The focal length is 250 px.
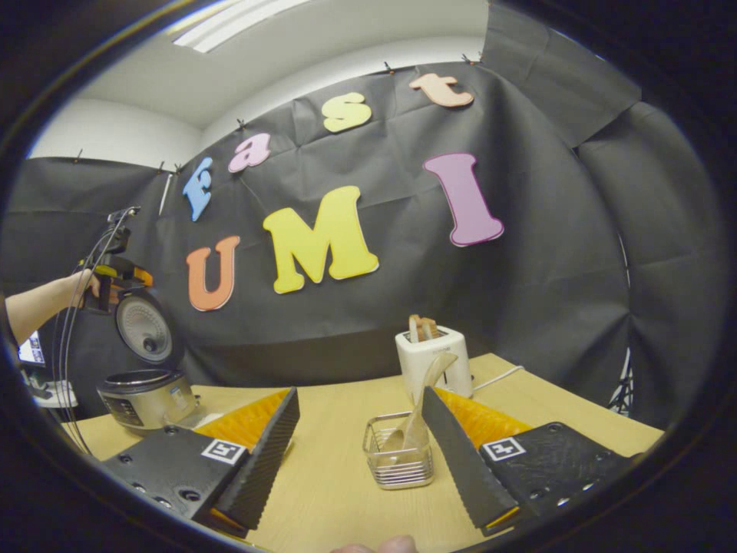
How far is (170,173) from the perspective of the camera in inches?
42.82

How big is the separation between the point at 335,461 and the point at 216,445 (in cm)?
33.8

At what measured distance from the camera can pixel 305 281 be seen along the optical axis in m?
0.749

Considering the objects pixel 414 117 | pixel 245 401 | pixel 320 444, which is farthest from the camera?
pixel 414 117

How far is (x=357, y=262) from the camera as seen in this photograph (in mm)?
710

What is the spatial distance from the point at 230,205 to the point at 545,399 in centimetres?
120.4

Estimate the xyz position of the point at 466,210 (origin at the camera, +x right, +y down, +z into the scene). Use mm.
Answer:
(272, -214, 648)

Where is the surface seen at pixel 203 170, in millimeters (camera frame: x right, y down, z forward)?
(-836, -654, 1001)

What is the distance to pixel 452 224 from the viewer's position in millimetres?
655

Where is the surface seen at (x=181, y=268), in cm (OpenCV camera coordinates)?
(-83.9, -6.7, 91.8)

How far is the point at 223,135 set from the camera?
1080 millimetres

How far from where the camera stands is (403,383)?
2.030 feet

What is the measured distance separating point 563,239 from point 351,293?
0.653 m

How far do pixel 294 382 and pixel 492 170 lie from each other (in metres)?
0.987

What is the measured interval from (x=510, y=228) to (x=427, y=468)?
0.670 m

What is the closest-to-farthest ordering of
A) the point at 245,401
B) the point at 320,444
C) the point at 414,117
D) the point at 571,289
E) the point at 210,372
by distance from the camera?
1. the point at 320,444
2. the point at 571,289
3. the point at 245,401
4. the point at 414,117
5. the point at 210,372

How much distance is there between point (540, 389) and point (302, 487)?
0.459m

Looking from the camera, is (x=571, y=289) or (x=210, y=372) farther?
(x=210, y=372)

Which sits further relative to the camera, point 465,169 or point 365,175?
point 365,175

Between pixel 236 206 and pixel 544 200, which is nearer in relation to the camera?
pixel 544 200

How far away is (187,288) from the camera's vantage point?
0.881 metres

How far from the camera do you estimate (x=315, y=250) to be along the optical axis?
749mm

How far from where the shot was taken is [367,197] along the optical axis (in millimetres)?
733
